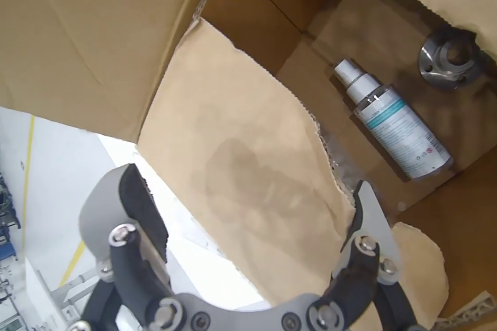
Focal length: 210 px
Input: To push the box @ x=78, y=32 aside, should the gripper travel along the right or left part of the frame?
(1) left
(2) right
Output: (1) left
Input: Starting at the middle of the photo, does the path to the box @ x=78, y=32 head away from or towards the left border?
(1) towards
(2) away from
Output: (1) towards
